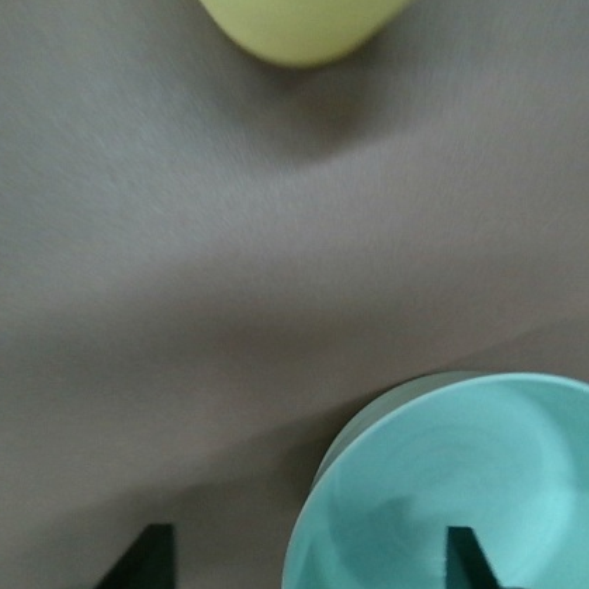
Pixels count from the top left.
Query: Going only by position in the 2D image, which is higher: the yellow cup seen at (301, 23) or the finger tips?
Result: The yellow cup seen at (301, 23) is higher in the 2D image.
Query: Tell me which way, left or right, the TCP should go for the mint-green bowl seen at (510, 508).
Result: Right, judging by the image.
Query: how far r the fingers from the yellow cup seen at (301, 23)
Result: Approximately 14.2cm.
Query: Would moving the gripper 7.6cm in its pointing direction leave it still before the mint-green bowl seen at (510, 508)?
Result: No.
